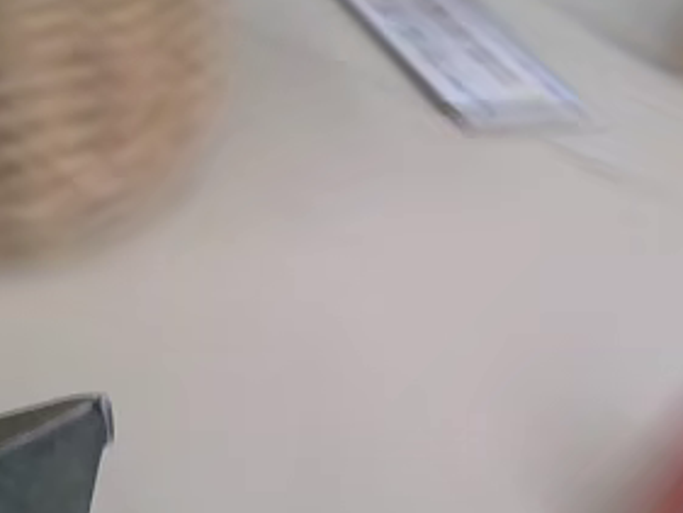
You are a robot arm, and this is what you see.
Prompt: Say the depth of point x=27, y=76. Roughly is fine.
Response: 26 cm.

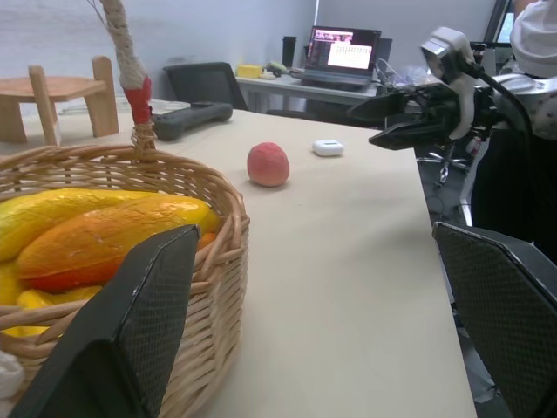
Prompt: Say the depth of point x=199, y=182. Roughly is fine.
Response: 28 cm.

